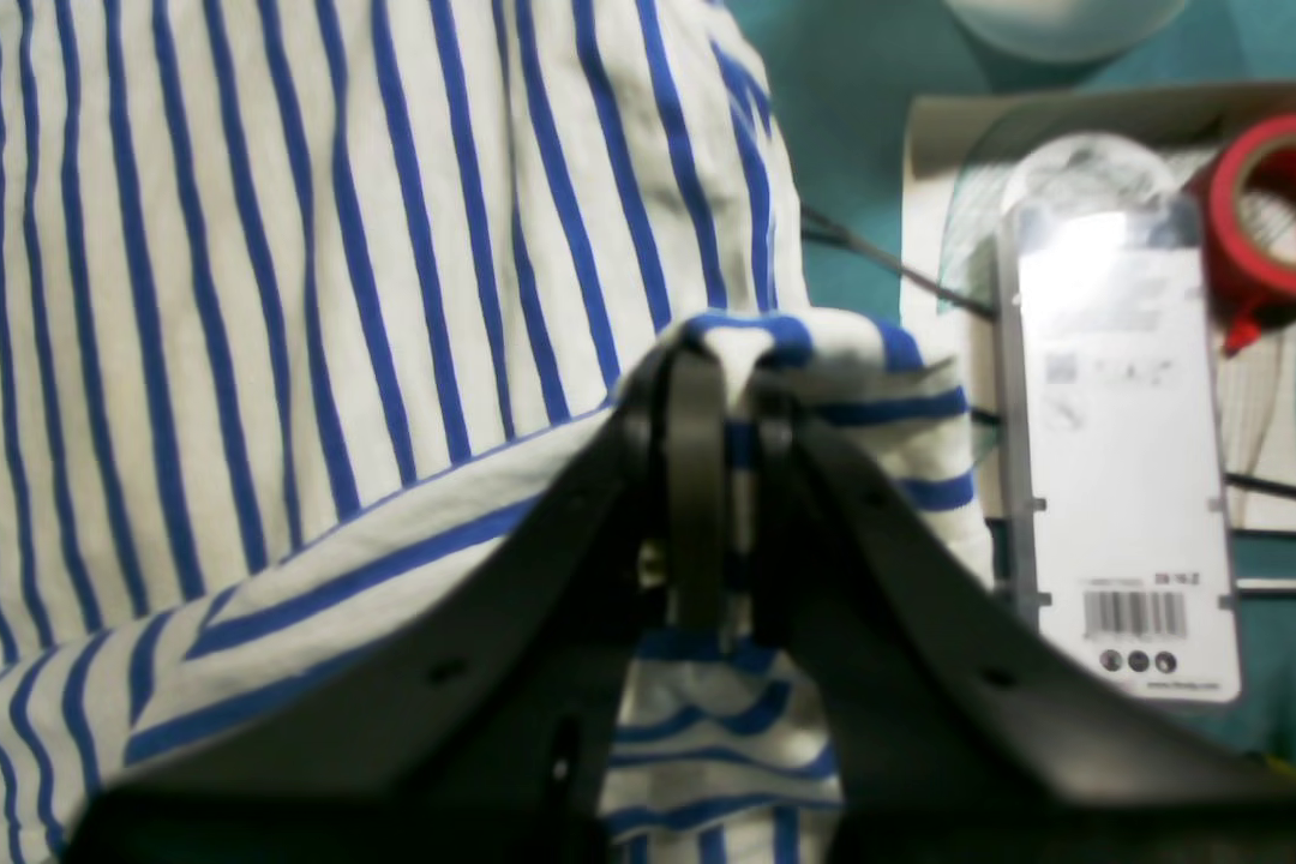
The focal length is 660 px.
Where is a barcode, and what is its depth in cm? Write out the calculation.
Location: (1126, 613)
Opposite edges: (1086, 615), (1186, 615)
Size in pixels = 1186 - 1086 = 100 px
Physical size ≈ 2.3 cm
Distance = focal length · physical size / size in pixels = 660 · 2.3 / 100 = 15.2 cm
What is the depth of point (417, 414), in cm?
18.8
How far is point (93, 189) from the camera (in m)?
0.202
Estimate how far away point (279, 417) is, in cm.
19.3
